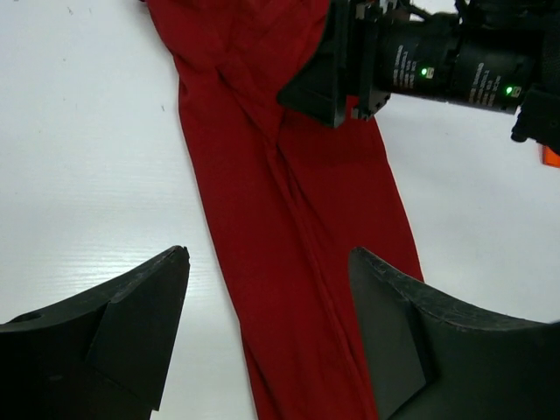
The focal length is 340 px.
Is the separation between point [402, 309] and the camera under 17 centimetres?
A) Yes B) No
A)

